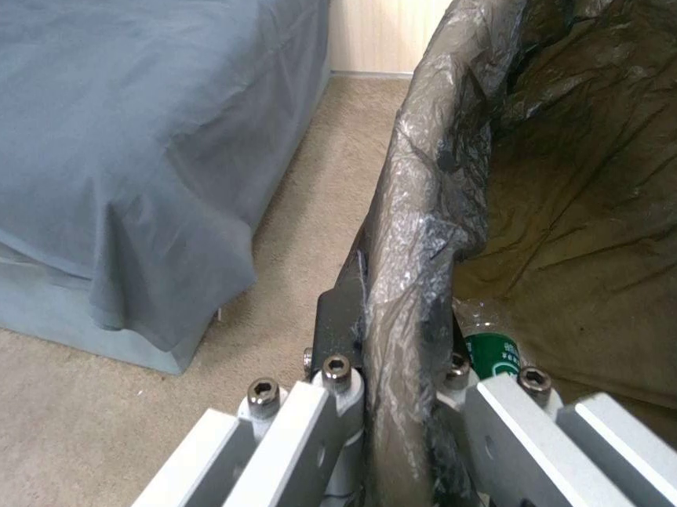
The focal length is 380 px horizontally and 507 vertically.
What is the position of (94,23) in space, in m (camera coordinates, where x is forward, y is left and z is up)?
(0.533, 0.341, 0.242)

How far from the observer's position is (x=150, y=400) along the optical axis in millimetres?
525

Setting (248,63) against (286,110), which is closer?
(248,63)

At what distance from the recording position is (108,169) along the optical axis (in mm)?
337

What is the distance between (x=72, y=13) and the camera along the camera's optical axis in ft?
1.863

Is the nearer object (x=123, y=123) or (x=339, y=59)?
(x=123, y=123)

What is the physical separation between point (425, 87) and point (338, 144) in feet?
2.394

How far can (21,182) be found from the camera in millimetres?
335

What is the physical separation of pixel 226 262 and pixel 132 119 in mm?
140

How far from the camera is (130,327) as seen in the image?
1.308ft

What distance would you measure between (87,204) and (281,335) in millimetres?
299

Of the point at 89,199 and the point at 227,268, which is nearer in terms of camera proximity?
the point at 89,199

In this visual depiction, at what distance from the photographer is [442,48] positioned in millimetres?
133

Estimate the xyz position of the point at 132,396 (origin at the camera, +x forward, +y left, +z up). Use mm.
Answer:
(531, 284, -148)

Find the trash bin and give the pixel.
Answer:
(441, 200)

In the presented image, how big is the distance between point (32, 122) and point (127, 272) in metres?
0.152

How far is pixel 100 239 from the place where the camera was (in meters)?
0.337

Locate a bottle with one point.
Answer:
(492,353)

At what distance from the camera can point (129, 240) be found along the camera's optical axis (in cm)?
35.1
